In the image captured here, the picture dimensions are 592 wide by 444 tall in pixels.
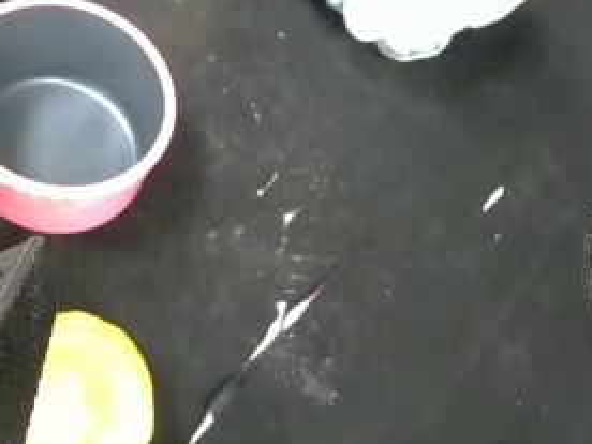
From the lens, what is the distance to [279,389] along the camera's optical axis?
0.316m

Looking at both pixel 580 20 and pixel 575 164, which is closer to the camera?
pixel 575 164

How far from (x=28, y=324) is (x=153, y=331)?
204 millimetres

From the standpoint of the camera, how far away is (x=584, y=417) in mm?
378

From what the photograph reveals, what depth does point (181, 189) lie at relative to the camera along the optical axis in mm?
334

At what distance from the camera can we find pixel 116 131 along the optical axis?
1.080 feet

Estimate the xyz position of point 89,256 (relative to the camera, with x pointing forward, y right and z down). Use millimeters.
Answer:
(305, -92, 15)

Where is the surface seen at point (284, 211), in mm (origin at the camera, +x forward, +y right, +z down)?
(351, -6, -5)

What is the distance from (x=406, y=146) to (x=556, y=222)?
104 mm

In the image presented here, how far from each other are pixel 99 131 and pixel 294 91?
0.360 feet

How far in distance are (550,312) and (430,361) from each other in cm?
8.8

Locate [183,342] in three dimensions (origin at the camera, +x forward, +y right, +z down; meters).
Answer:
(0.307, -0.051, 0.054)

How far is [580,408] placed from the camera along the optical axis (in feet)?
1.242

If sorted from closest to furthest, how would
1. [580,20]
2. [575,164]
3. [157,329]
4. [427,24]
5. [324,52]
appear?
[157,329] → [427,24] → [324,52] → [575,164] → [580,20]

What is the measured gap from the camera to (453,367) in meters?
0.356

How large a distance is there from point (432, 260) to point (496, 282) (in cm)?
4.1

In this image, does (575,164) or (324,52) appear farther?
(575,164)

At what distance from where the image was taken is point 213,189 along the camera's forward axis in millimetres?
341

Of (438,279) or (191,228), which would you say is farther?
(438,279)

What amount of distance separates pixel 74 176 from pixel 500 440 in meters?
0.248

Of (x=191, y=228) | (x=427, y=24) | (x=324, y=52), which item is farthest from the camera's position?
(x=324, y=52)

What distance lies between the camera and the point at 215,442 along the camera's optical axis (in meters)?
0.295

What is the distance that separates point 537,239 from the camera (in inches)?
16.09
